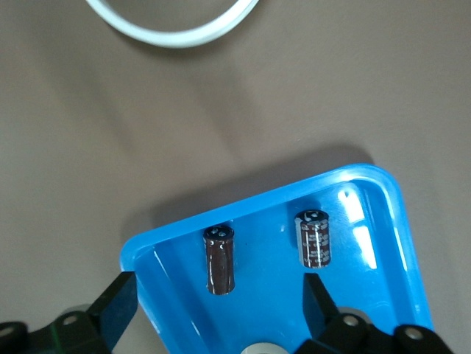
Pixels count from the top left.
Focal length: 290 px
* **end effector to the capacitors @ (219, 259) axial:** 9.7 centimeters
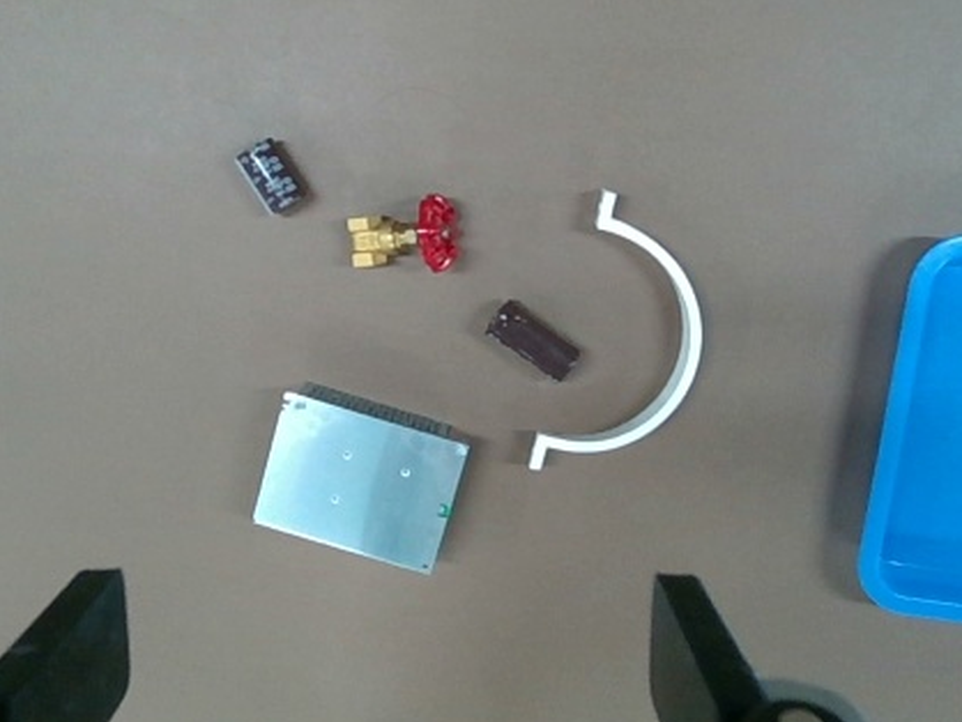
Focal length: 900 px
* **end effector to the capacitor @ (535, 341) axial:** 44.1 centimeters
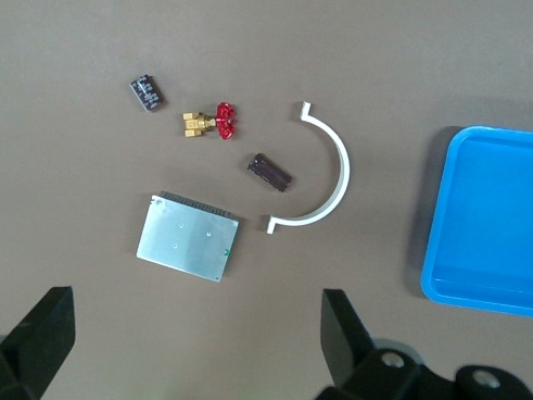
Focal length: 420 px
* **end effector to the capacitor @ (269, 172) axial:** 44.0 centimeters
